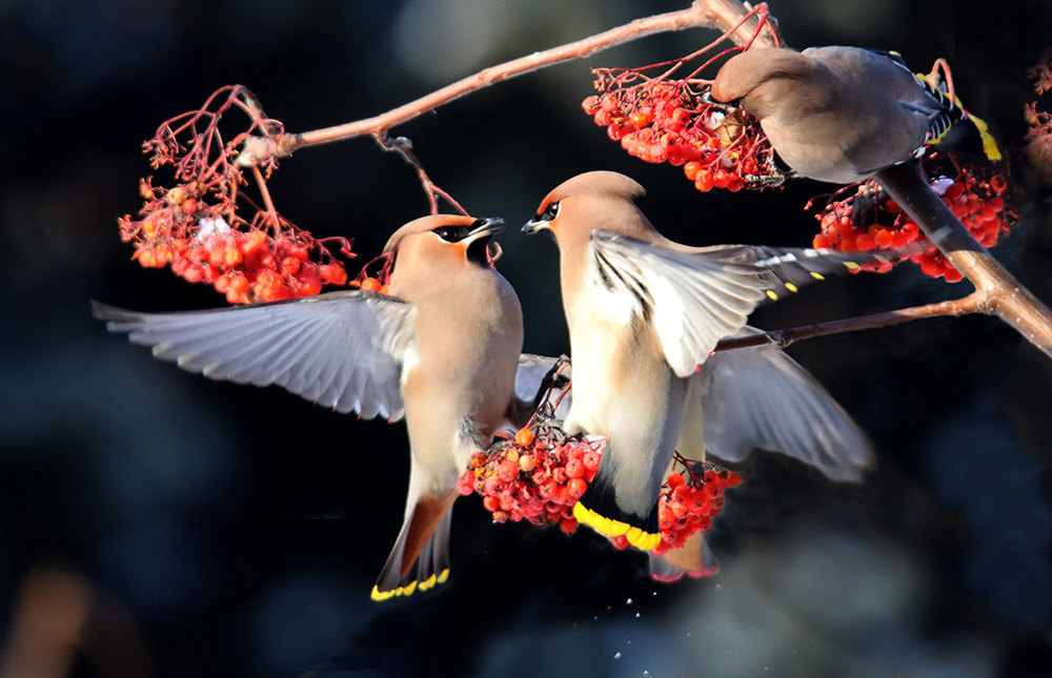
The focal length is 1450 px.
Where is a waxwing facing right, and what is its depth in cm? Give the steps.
Pixel: (384, 366)
Edges: (94, 306), (520, 407)
Apparent size = √((520 - 94)² + (407 - 306)²) = 438 px
Physical size ≈ 22.9 cm
Depth = focal length · physical size / apparent size = 1450 · 22.9 / 438 = 75.8 cm
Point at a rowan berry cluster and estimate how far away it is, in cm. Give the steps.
Pixel: (568, 476)
Edges: (461, 474), (722, 504)
Apparent size = √((722 - 461)² + (504 - 474)²) = 263 px
Physical size ≈ 12.2 cm
Depth = focal length · physical size / apparent size = 1450 · 12.2 / 263 = 67.3 cm
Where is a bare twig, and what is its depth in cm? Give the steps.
Pixel: (861, 322)
Edges: (713, 349), (987, 301)
Apparent size = √((987 - 713)² + (349 - 301)²) = 278 px
Physical size ≈ 12.5 cm
Depth = focal length · physical size / apparent size = 1450 · 12.5 / 278 = 65.2 cm
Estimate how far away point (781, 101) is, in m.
0.632
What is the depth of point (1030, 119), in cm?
83.7
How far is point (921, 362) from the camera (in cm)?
89.6
